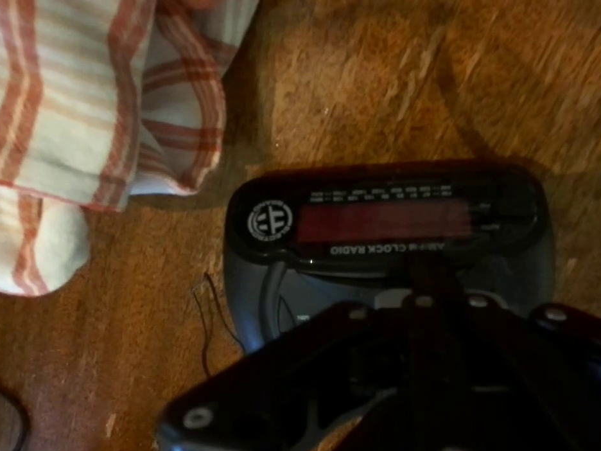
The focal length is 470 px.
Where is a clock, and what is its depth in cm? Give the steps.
Pixel: (384, 222)
Endpoints: (224, 267), (550, 223)
Size in the image = √((550 − 224)² + (267 − 223)²) = 329 px
True size ≈ 12.9 cm
Depth = focal length × true size ÷ size in the image = 470 × 12.9 ÷ 329 = 18.4 cm
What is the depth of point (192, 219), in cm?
22.7
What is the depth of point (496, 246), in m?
0.176
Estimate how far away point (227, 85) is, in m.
0.202
